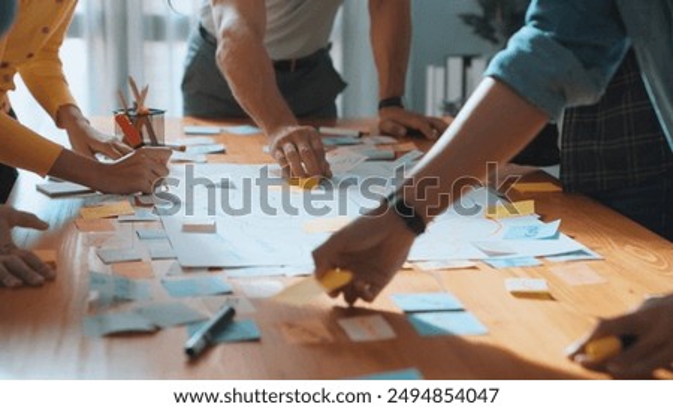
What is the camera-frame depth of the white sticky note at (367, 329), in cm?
179.5
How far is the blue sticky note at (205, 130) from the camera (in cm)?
306.6
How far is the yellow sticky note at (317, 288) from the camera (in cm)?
186.9
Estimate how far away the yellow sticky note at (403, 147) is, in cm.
290.0
